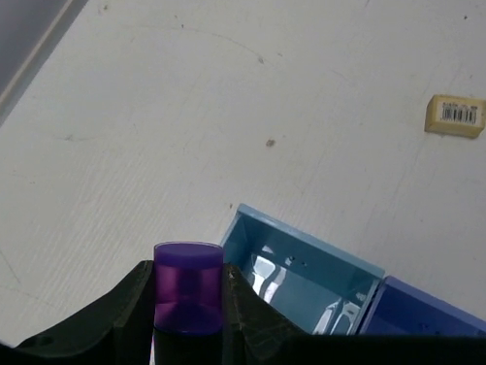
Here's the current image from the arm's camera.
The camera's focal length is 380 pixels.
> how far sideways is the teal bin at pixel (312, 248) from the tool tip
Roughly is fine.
Right by 6 centimetres
